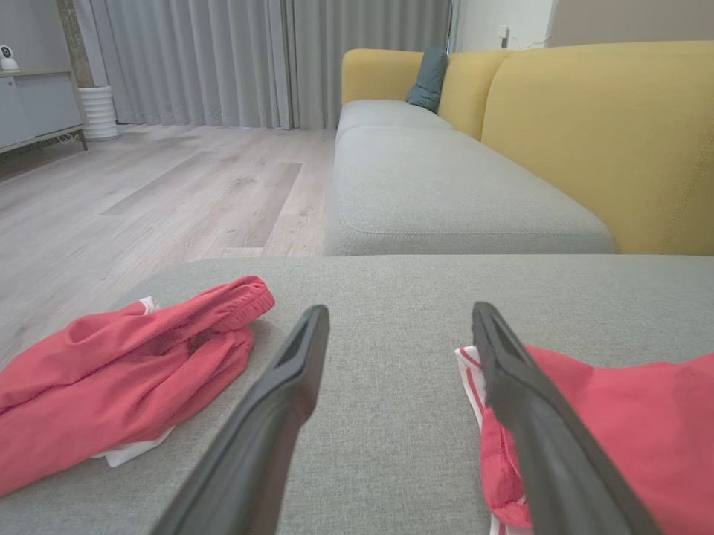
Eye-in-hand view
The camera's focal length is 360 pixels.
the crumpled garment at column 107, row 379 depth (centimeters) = 23
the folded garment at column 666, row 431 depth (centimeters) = 18
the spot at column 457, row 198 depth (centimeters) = 72
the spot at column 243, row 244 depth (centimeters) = 137
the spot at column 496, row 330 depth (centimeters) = 9
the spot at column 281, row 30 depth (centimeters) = 328
